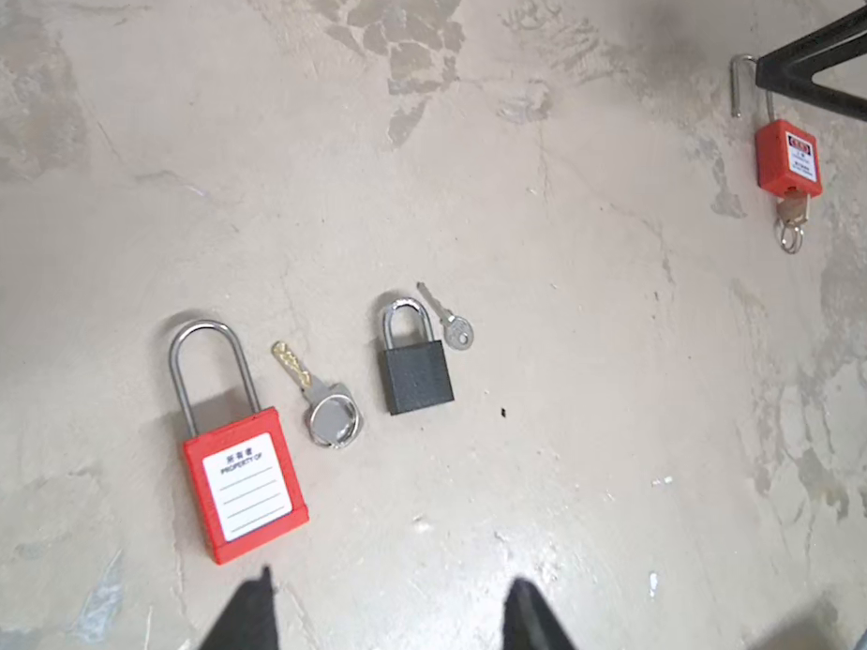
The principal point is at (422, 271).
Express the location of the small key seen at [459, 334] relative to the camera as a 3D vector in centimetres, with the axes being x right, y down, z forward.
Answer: (3.5, 3.6, 32.3)
